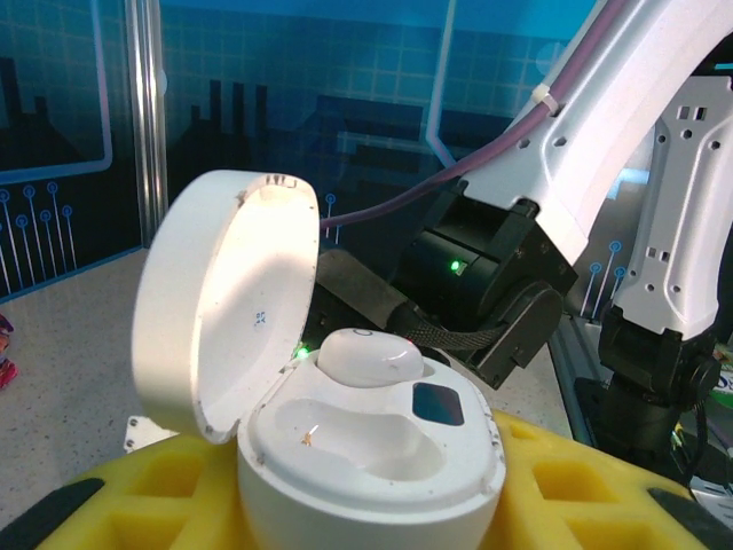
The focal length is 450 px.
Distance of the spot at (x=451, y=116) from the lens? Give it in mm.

687 mm.

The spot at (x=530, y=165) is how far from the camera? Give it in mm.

Around 218 mm.

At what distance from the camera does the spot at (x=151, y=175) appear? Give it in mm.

The camera is 816 mm from the spot at (x=151, y=175).

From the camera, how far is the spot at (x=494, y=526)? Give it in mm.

Maybe 60 mm.

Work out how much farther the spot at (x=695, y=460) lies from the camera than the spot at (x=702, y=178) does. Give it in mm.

Estimated 108 mm.

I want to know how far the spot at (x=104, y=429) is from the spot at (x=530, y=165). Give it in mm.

Around 401 mm, point to point.

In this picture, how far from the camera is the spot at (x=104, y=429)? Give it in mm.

That's 387 mm.

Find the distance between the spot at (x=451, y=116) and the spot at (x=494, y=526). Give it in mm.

Best guess: 695 mm.

